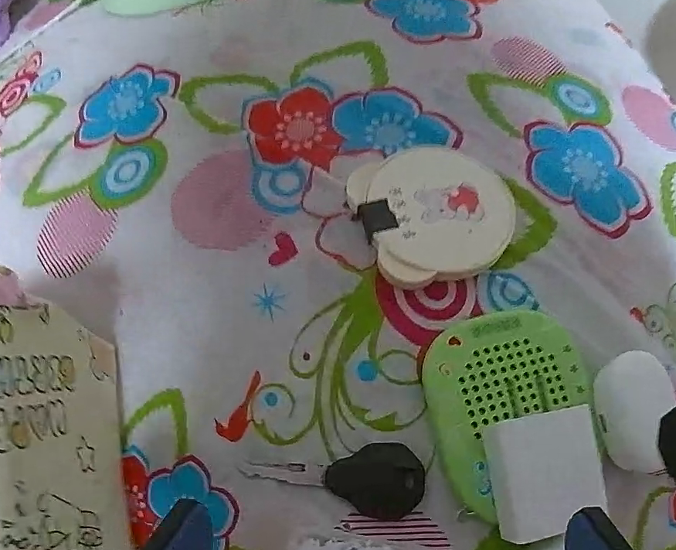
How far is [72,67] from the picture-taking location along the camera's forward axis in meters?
0.307

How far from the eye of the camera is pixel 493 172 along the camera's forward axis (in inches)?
9.05

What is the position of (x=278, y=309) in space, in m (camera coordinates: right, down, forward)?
(-0.026, 0.015, 0.208)

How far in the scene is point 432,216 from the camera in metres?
0.218

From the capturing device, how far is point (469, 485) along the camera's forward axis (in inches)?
6.53

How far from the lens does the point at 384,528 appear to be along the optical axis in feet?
0.545

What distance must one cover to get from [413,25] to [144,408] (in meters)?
0.293

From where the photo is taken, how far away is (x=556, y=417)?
15.3 centimetres

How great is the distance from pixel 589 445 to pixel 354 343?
0.105 m

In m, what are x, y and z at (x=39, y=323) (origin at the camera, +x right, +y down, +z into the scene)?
(-0.102, 0.011, 0.138)

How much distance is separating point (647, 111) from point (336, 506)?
322 mm

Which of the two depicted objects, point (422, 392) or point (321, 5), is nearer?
point (422, 392)

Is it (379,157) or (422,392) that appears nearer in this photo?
(422,392)

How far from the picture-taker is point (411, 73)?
27.7 centimetres

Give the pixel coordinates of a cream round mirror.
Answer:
(426,221)

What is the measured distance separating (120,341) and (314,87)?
6.97 inches

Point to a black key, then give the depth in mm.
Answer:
(374, 479), 172 mm

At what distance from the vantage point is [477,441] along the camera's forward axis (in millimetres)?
173

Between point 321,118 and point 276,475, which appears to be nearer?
point 276,475
